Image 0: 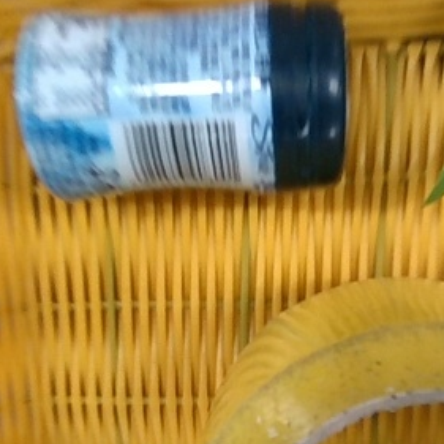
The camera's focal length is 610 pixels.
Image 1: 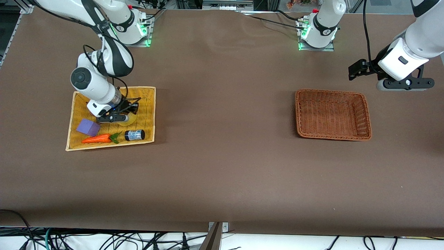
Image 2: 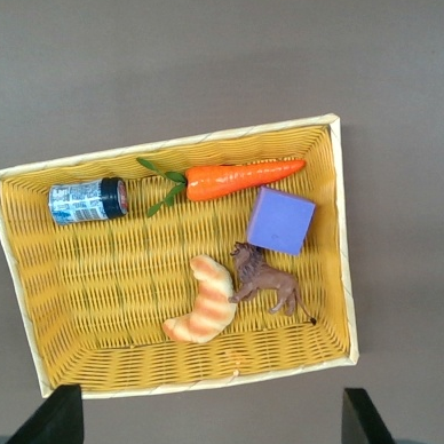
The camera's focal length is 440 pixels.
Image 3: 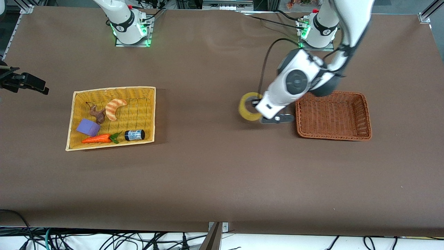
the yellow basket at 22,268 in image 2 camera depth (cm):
51.2
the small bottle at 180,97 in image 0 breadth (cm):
4.2
